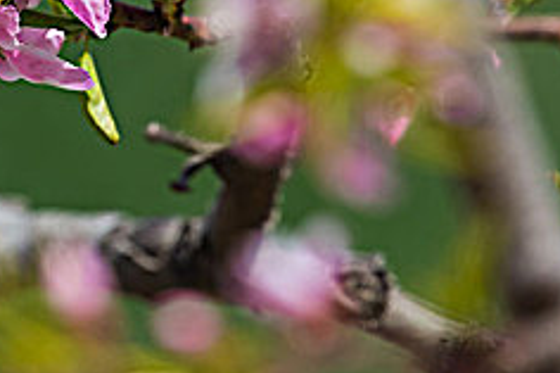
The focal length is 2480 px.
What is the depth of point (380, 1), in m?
0.384
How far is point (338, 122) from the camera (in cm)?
38.0
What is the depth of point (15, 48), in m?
0.429
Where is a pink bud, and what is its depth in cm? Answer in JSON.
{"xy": [290, 276], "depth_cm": 47.3}
